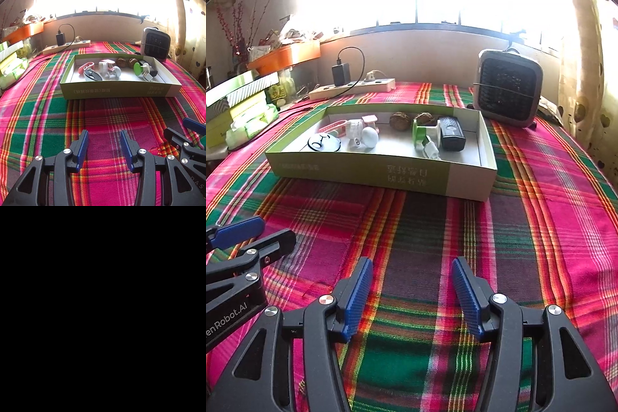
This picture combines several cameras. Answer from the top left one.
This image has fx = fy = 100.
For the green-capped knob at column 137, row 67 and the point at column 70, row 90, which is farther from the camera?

green-capped knob at column 137, row 67

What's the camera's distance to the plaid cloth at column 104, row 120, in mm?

141

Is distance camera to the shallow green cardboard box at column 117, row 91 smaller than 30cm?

Yep.

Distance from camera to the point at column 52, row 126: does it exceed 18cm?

Nope.

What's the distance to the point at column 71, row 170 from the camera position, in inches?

2.4

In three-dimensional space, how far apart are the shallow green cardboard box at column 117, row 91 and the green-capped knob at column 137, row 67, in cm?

10.5

